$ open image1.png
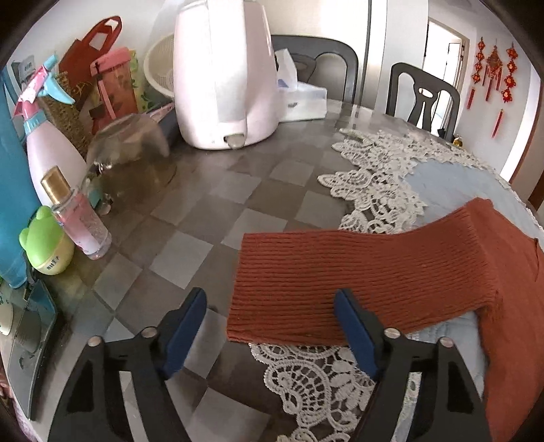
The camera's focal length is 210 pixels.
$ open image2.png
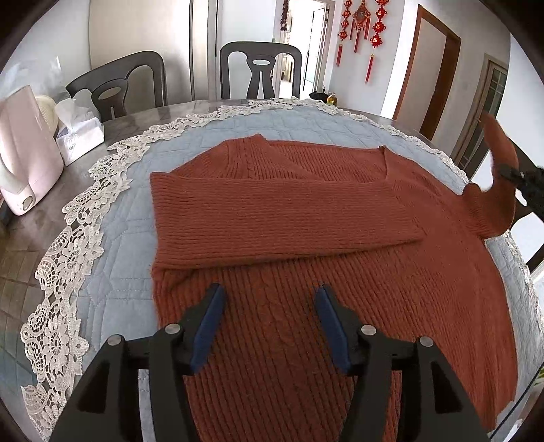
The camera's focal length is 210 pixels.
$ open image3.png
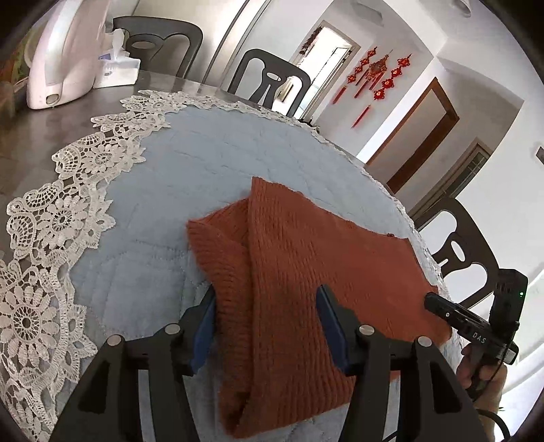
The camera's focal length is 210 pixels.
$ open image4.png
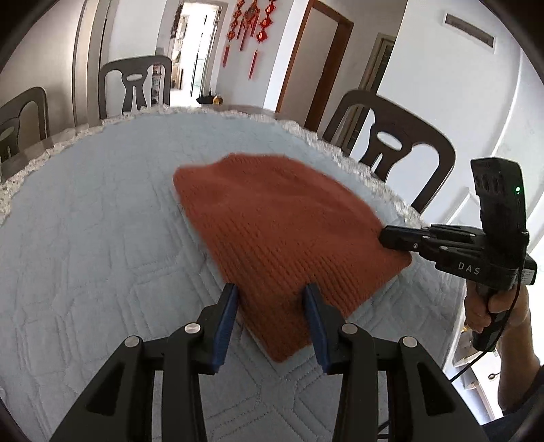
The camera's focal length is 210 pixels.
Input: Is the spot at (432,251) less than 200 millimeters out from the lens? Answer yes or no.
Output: Yes
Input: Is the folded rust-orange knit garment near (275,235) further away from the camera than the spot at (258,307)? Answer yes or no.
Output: Yes
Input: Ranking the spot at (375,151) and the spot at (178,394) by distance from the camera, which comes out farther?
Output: The spot at (375,151)
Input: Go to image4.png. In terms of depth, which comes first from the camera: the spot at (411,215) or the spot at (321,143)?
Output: The spot at (411,215)
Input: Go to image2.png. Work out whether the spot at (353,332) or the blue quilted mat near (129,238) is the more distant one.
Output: The blue quilted mat near (129,238)
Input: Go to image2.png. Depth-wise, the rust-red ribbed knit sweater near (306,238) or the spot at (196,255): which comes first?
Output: The spot at (196,255)
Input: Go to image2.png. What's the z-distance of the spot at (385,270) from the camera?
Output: 135 millimeters
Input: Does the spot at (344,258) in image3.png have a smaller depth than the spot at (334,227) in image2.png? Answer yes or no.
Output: No
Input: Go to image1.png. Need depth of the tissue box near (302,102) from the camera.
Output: 287 millimeters
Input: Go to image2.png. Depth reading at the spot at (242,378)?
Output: 86 millimeters
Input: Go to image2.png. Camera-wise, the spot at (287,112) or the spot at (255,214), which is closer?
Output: The spot at (255,214)
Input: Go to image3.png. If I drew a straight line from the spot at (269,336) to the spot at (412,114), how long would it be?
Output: 3048 millimeters
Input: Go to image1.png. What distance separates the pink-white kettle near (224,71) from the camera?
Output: 131 millimeters
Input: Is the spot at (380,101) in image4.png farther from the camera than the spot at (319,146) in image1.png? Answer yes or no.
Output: Yes
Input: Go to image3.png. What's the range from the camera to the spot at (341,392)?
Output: 93 millimeters
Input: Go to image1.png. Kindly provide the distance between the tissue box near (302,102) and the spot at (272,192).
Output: 204 millimeters
